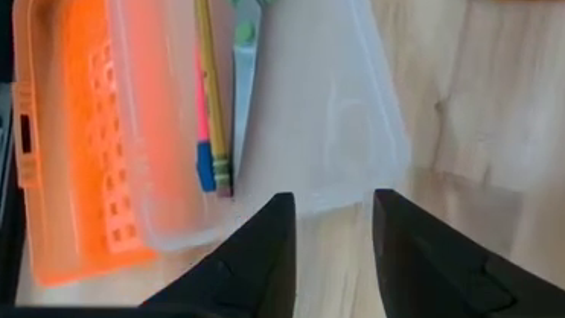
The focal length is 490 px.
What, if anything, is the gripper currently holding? The gripper is not holding anything between its fingers.
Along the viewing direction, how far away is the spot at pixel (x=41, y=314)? approximately 39 mm
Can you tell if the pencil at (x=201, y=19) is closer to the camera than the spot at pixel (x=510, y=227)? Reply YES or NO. NO
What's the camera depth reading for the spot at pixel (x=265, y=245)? approximately 79 mm
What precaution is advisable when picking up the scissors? Avoid the blades; grasp the handle.
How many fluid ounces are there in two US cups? 16 fluid ounces
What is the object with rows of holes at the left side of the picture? It is an orange plastic tray or basket.
